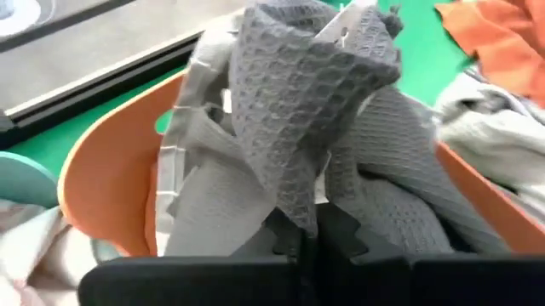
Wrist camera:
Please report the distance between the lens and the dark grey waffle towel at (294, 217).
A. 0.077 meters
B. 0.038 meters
A.
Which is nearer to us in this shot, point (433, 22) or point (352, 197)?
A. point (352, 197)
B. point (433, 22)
A.
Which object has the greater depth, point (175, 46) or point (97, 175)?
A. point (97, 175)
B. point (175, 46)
B.
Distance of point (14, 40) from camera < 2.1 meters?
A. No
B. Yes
B.
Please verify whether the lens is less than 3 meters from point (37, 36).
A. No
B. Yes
B.
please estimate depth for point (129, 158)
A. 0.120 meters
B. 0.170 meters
B.
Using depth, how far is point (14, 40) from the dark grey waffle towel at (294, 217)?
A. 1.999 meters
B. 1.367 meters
A.
